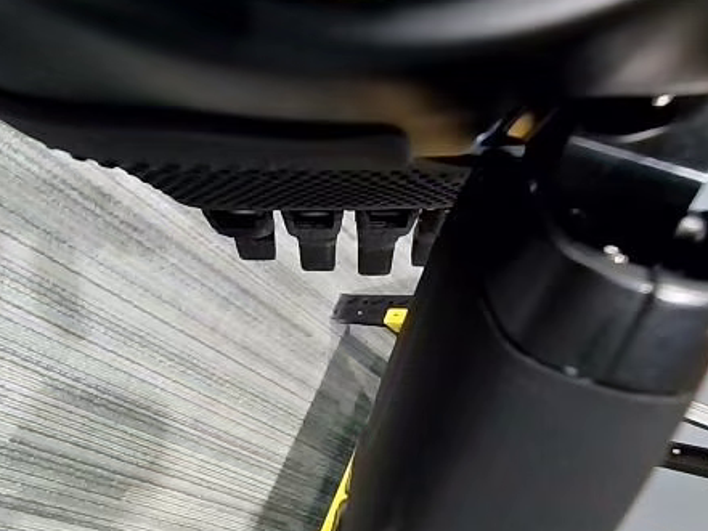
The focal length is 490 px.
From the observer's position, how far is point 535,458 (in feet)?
0.20

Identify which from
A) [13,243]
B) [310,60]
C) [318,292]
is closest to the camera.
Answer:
[310,60]

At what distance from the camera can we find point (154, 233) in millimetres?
588

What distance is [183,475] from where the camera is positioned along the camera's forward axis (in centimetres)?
61.2

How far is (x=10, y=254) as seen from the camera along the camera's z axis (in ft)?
1.62

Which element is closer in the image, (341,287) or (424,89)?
(424,89)

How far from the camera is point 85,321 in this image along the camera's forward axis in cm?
53.8

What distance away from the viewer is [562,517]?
63 millimetres

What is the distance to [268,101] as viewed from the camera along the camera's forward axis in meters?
0.06

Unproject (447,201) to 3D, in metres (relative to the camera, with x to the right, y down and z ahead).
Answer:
(0.020, -0.014, 0.106)

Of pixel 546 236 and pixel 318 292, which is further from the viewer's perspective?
pixel 318 292

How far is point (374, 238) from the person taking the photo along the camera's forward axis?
16.8cm

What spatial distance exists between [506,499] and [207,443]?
2.115 feet

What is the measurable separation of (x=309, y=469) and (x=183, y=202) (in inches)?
28.51

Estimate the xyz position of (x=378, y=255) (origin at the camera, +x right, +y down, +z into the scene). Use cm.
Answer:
(0.9, -0.4, 19.1)

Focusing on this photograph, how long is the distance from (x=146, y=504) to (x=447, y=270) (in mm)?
653

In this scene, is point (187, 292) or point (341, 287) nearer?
point (187, 292)

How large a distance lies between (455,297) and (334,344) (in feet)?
2.37

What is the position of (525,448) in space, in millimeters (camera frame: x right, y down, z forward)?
(21, 23, 59)

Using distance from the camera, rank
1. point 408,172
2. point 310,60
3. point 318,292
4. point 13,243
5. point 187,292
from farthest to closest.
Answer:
point 318,292 > point 187,292 > point 13,243 > point 408,172 > point 310,60

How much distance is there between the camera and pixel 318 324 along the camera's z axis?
752 millimetres

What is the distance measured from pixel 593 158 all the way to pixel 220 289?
0.63 meters
